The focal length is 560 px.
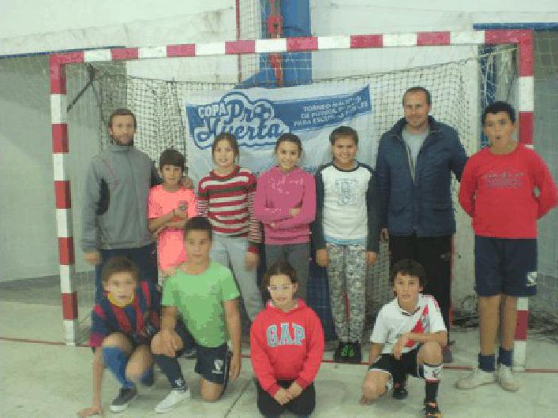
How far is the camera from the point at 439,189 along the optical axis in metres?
3.54

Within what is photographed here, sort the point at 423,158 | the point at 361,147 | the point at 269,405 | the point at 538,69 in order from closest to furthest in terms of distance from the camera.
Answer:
the point at 269,405
the point at 423,158
the point at 361,147
the point at 538,69

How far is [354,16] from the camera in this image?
4.80 metres

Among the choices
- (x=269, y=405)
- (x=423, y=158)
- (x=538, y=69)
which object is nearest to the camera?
(x=269, y=405)

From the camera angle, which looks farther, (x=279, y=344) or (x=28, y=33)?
(x=28, y=33)

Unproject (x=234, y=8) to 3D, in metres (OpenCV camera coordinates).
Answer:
(-0.40, -1.79, 5.04)

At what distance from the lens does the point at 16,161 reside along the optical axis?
6.04 m

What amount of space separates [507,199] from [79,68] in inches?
149

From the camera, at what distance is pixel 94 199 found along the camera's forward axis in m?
3.70

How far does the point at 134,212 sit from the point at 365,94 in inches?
76.1

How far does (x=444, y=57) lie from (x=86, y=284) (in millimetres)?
4145

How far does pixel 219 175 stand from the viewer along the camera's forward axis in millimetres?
3743

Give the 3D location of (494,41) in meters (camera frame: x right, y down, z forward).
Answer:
(1.34, -1.04, 3.50)

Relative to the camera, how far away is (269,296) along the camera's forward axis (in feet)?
12.5

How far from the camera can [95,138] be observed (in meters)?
5.96

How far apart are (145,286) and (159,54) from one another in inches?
65.2

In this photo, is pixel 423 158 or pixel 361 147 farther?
pixel 361 147

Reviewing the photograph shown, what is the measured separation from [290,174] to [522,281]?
1526 mm

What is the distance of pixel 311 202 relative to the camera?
3.59 metres

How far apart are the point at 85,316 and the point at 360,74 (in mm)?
3114

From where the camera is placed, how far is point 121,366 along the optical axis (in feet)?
10.2

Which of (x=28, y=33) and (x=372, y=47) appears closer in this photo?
(x=372, y=47)

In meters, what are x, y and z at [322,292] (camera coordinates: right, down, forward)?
(0.33, 0.64, 4.29)
